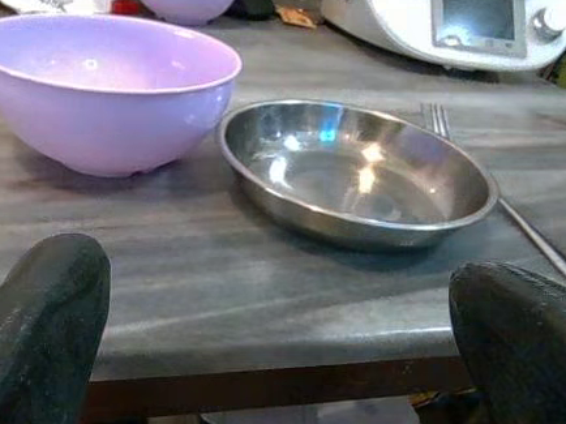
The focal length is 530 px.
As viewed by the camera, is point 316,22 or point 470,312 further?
point 316,22

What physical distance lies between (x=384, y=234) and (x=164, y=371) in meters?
0.118

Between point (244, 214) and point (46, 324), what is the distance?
0.222m

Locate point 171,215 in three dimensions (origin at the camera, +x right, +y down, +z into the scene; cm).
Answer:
(-5.9, 0.2, 27.6)

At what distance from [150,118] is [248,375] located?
0.128 metres

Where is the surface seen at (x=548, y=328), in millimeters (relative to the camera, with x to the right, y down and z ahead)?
(36, 16, 74)

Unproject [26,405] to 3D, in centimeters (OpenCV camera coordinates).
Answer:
(-3.2, 2.4, 6.2)

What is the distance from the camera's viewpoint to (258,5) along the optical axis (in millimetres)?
719

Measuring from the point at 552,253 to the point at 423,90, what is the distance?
291 mm

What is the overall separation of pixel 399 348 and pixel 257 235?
91 mm

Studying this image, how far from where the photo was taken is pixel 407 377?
0.820 ft

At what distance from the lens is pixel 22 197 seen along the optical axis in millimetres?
266

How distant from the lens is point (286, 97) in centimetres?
46.7

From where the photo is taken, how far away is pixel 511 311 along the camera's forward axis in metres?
0.082

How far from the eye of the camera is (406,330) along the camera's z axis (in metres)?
0.238

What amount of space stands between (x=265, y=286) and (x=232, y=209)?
6.4cm

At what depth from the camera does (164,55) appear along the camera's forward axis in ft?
1.111

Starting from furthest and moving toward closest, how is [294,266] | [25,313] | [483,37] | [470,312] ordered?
1. [483,37]
2. [294,266]
3. [470,312]
4. [25,313]

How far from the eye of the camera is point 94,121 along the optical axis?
0.796 feet

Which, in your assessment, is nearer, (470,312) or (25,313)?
(25,313)

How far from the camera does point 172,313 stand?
0.217 metres

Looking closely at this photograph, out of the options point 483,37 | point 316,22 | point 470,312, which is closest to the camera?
point 470,312

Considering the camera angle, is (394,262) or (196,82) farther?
(196,82)
